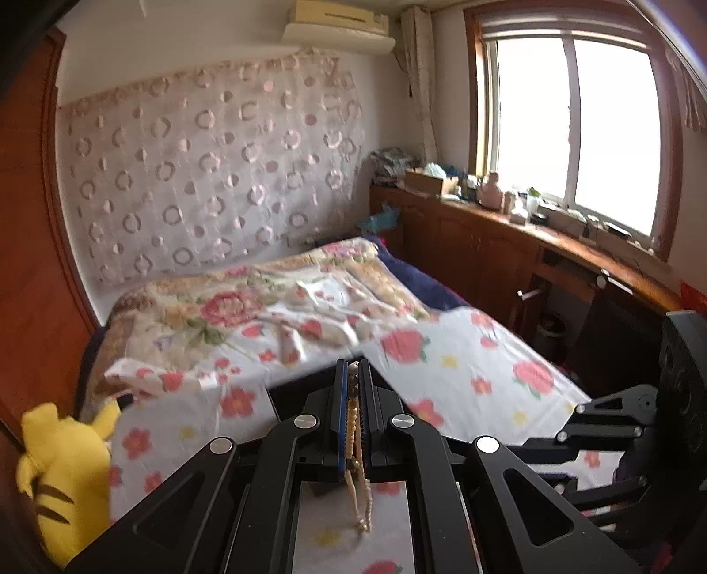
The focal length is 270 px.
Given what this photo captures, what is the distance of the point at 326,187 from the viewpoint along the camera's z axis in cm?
199.3

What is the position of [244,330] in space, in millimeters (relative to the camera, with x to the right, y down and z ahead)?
(-373, 101, 880)

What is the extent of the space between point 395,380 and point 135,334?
961mm

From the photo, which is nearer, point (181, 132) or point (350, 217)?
point (181, 132)

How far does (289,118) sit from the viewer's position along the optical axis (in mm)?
1598

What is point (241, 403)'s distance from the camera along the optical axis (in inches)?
12.93

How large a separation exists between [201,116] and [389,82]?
1540 millimetres

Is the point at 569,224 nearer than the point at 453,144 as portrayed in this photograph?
Yes

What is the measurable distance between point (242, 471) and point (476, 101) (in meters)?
2.21

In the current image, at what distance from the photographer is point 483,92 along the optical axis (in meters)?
1.38

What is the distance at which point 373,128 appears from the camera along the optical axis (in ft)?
6.35

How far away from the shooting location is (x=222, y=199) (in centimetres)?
167.3

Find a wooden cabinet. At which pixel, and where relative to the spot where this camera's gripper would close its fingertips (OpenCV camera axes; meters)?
(508, 261), offset (0.838, -0.247, 1.152)

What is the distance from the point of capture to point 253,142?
1.58 m

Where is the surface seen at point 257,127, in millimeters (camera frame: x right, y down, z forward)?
(-668, -1210, 1532)

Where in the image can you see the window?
(575, 124)

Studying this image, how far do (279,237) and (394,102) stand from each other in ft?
5.07

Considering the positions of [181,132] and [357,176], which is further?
[357,176]

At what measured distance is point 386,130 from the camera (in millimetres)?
1999
